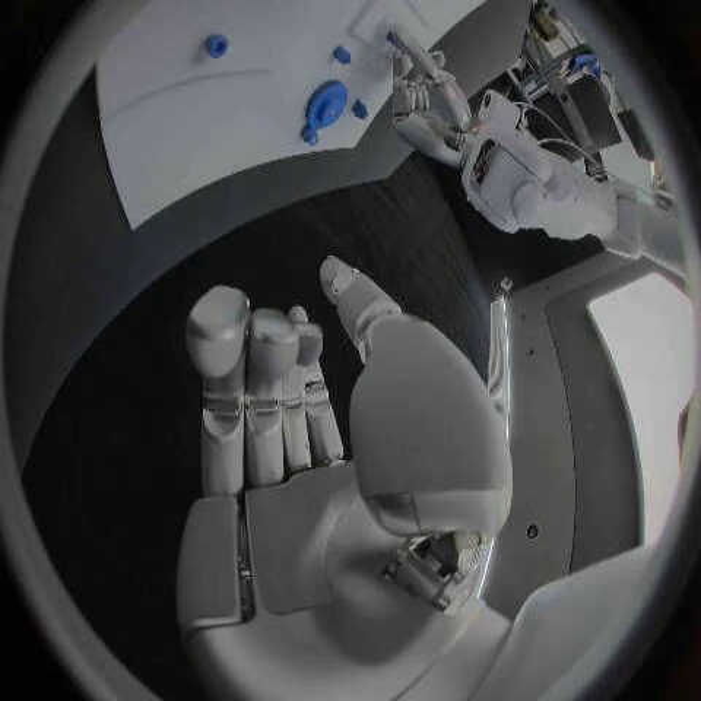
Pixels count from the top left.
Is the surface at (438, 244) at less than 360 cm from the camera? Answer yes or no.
Yes
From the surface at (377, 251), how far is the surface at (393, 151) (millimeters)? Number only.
585
